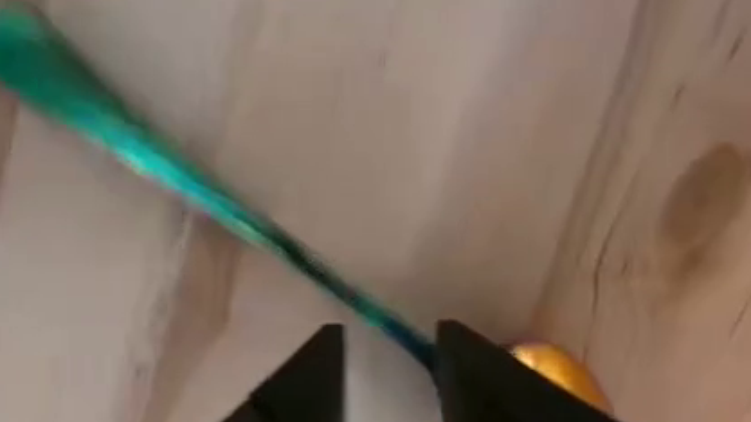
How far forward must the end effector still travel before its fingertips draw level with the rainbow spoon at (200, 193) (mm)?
26 mm forward.

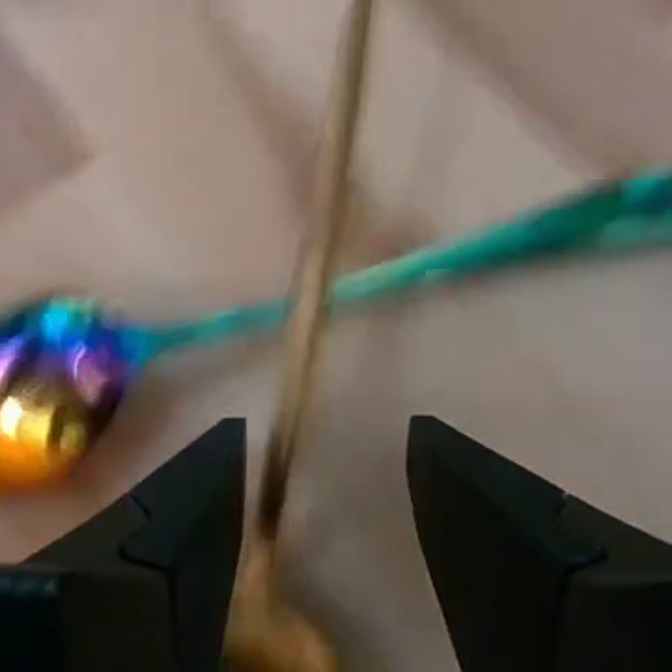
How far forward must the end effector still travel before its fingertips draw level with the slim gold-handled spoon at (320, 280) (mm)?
19 mm forward.

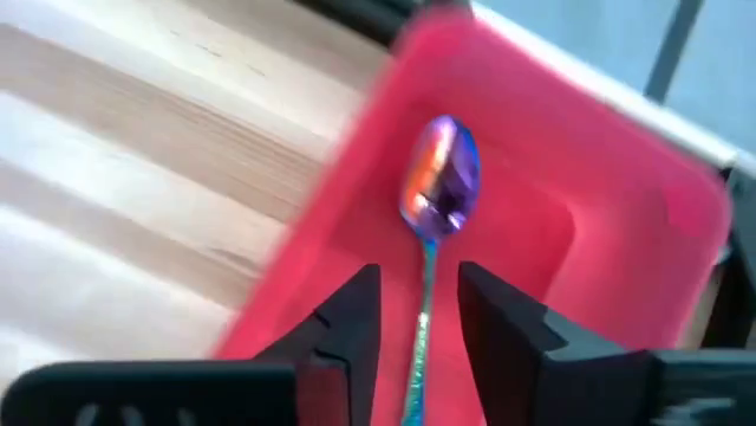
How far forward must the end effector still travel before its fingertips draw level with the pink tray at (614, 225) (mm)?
73 mm forward.

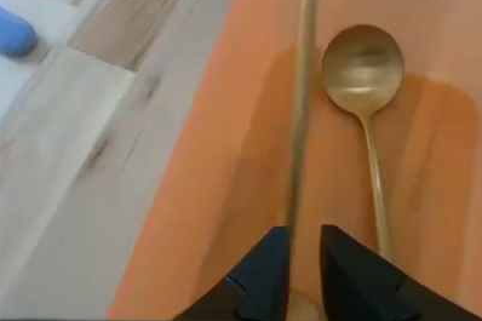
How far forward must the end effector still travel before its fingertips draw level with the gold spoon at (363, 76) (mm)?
83 mm forward.

